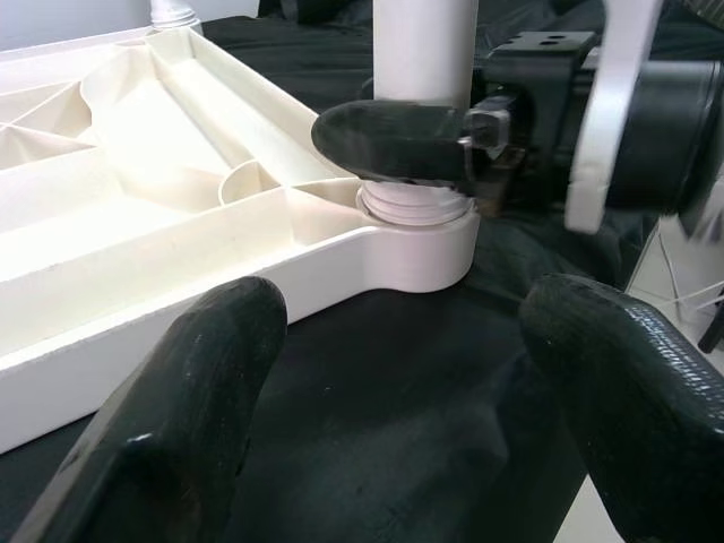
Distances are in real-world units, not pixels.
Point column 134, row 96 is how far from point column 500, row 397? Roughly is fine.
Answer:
approx. 35 centimeters
